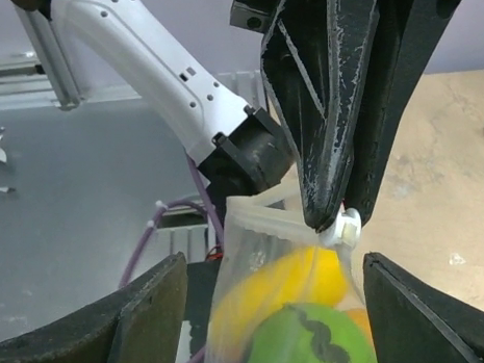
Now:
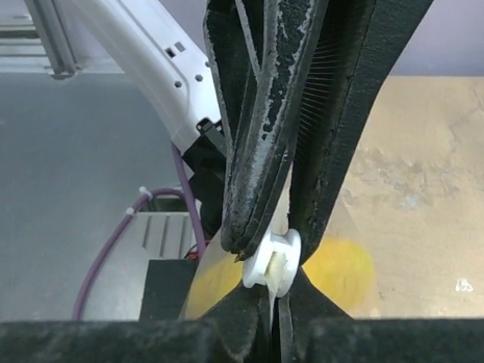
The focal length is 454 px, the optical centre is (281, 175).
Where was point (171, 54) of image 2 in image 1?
[184, 78]
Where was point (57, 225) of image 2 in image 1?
[85, 242]
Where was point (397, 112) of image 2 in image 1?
hidden
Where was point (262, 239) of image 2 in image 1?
moved
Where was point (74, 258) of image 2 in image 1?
[105, 270]
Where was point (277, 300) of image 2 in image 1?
moved
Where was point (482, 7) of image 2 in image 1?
hidden
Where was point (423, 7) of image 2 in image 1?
moved
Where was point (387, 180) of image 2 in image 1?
hidden
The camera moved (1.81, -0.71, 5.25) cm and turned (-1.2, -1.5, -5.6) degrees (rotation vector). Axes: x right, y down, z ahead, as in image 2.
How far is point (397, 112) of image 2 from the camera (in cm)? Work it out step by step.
Same point in image 1: hidden, so can't triangulate
Depth by eye ≈ 61.0 cm
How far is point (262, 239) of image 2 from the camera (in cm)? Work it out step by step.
Same point in image 1: it moved, so can't triangulate
Depth by eye ≈ 9.8 cm
